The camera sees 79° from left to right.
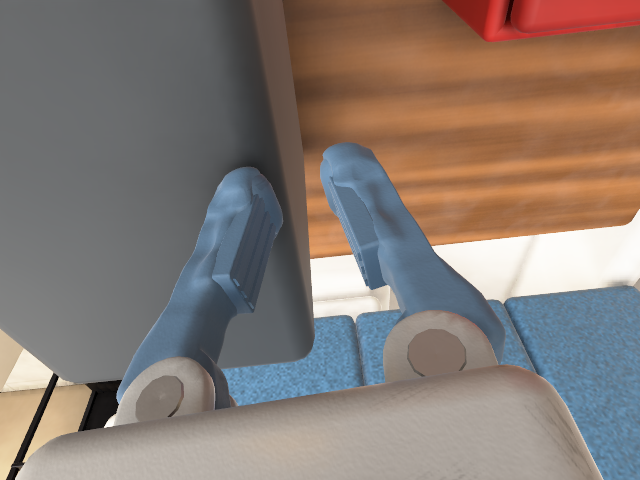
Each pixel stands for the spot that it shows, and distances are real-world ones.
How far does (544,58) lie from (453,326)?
318 mm

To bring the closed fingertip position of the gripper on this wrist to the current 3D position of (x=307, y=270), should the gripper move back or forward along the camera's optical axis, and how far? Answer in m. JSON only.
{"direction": "forward", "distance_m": 0.085}

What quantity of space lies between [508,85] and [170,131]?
0.298 meters

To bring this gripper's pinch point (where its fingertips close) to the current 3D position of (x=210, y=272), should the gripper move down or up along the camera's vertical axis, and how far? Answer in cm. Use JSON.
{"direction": "down", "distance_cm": 2.4}

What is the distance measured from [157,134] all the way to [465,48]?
0.870ft

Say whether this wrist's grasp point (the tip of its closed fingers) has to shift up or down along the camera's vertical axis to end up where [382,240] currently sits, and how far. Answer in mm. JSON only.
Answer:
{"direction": "down", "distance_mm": 17}

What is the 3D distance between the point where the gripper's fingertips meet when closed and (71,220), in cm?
7.7

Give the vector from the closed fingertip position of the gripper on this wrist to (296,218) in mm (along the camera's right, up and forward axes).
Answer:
(-4, -8, 45)

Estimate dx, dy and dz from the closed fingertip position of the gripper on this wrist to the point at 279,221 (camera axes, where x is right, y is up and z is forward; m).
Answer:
(-0.006, -0.011, -0.001)

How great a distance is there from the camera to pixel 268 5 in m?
0.142

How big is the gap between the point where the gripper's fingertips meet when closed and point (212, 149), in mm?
28

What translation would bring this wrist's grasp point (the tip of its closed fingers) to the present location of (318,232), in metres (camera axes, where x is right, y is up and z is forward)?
(0.005, -0.009, 0.295)

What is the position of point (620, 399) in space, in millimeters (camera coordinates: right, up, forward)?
(593, -315, 770)

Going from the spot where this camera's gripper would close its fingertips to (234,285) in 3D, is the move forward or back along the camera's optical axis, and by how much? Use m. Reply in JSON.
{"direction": "back", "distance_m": 0.029}

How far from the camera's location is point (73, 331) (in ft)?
0.566

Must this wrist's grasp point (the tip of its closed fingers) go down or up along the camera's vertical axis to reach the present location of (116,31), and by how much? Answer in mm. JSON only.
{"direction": "up", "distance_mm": 31}

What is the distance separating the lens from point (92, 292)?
15.5cm

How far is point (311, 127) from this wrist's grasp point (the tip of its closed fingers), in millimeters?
222

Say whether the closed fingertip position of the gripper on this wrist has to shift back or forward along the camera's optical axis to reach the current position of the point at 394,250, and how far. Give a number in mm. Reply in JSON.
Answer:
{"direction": "back", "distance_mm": 37}

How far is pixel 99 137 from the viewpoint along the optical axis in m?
0.108
